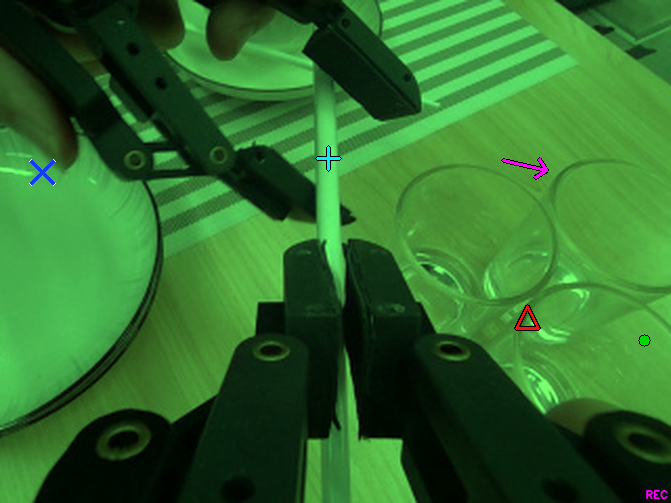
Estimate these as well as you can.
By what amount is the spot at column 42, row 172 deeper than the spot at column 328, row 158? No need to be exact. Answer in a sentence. Behind the spot at column 328, row 158, at a greater camera distance, sits the spot at column 42, row 172, by 134 mm.
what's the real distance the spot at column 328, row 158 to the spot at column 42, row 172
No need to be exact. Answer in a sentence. A straight line from the spot at column 328, row 158 to the spot at column 42, row 172 would be 223 mm long.
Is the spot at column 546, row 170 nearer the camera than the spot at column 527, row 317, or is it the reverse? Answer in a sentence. Comparing the spot at column 546, row 170 and the spot at column 527, row 317, the smaller distance from the camera belongs to the spot at column 527, row 317.
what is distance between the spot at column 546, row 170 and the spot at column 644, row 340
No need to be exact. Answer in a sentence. The straight-line distance between the spot at column 546, row 170 and the spot at column 644, row 340 is 174 mm.
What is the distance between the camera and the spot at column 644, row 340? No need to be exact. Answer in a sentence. From the viewpoint of this photo, the spot at column 644, row 340 is 204 mm away.
